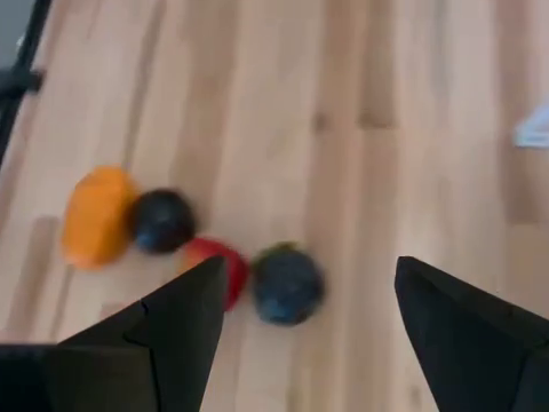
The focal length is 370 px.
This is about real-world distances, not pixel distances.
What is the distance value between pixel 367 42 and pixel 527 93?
16.3 cm

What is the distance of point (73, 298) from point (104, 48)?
10.79 inches

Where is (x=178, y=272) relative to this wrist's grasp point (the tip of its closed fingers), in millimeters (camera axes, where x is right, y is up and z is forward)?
(-88, -35, 188)

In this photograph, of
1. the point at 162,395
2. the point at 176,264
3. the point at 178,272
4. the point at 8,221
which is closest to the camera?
the point at 162,395

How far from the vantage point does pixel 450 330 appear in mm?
77

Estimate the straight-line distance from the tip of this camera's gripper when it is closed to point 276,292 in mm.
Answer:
177

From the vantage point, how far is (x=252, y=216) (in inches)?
13.73

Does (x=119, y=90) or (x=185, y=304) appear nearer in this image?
(x=185, y=304)

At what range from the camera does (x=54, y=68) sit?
0.42m

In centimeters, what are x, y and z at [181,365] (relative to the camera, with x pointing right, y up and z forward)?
(-1.8, -3.1, 7.1)

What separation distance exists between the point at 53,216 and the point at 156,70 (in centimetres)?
18.7

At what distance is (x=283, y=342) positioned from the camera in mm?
317

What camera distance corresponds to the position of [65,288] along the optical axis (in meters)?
0.35

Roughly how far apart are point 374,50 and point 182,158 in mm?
227

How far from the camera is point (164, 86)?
1.303 ft

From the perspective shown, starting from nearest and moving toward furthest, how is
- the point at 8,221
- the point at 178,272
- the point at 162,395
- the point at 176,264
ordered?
the point at 162,395 < the point at 178,272 < the point at 176,264 < the point at 8,221

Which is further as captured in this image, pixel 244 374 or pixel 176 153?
pixel 176 153

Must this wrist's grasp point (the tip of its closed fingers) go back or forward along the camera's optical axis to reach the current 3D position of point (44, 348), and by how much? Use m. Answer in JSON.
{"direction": "back", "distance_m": 0.073}

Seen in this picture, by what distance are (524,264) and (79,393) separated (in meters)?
0.36

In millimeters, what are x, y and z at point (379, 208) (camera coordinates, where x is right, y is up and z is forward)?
(96, -3, 338)

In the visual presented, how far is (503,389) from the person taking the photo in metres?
0.06

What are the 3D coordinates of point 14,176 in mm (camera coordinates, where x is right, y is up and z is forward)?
(-272, 30, 386)

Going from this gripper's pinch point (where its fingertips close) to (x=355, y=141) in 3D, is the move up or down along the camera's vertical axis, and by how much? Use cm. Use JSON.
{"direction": "up", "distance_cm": 8.1}

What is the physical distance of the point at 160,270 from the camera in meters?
0.34

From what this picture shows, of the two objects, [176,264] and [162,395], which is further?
[176,264]

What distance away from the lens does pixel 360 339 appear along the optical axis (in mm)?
311

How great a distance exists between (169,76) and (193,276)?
0.36 m
